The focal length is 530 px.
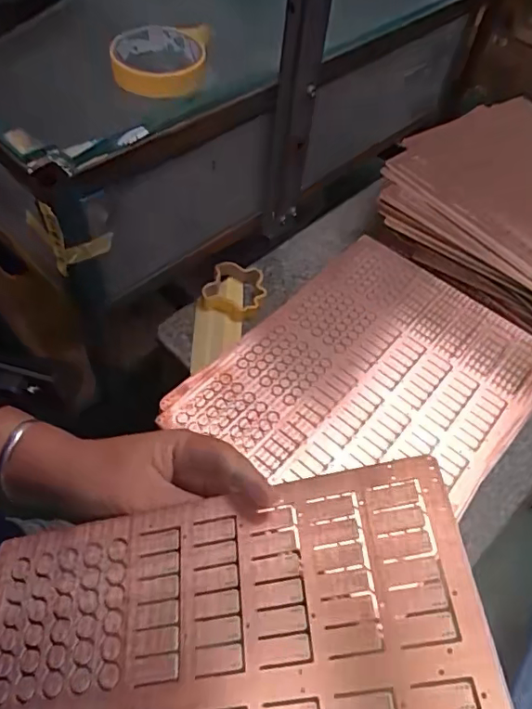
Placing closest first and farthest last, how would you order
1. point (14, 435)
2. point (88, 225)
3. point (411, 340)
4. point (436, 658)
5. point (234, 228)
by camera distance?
point (436, 658) < point (14, 435) < point (88, 225) < point (411, 340) < point (234, 228)

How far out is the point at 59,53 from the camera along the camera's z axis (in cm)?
53.4

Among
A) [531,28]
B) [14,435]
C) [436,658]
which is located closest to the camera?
[436,658]

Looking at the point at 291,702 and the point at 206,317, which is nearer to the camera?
the point at 291,702

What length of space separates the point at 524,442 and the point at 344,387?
222mm

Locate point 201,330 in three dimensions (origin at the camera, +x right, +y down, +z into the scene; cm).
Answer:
(-7.9, -2.9, 64.7)

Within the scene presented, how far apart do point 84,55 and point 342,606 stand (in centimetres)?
56.2

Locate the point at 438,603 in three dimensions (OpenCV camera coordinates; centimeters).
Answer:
(7.2, 10.3, 22.3)

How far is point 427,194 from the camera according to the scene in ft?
2.10

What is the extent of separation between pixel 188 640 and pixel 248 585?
0.118ft

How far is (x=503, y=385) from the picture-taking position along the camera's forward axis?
52.1 cm

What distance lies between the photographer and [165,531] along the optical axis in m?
0.28

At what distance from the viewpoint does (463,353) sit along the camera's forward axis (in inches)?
21.22

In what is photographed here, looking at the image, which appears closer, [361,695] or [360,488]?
[361,695]

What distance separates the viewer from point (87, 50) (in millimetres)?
538

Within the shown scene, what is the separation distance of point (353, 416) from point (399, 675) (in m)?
0.29

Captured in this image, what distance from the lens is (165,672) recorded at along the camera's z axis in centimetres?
24.0

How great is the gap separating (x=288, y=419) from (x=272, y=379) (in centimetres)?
4.4

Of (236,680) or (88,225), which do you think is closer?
(236,680)

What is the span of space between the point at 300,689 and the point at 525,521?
928 millimetres

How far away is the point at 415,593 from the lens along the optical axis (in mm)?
229

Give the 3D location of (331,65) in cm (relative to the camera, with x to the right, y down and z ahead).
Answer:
(7.1, -31.1, 56.7)

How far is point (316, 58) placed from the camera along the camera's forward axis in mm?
542
